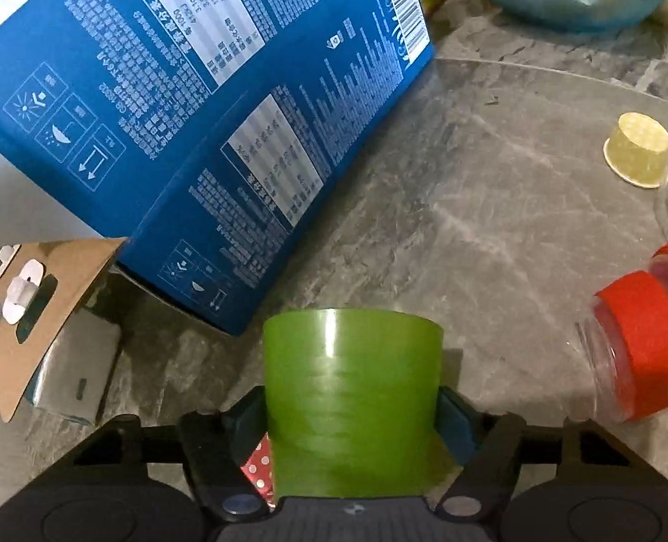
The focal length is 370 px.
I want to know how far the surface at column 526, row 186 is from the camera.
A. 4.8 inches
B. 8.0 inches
B
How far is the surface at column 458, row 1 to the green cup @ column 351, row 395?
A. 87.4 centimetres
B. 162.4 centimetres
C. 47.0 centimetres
C
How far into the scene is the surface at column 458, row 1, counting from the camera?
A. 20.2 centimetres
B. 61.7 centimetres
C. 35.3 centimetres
C
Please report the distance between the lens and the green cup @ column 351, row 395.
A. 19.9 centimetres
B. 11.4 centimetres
B
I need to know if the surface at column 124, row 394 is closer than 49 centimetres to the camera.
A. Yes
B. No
A
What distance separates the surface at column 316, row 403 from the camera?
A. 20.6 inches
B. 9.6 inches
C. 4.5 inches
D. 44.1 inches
C
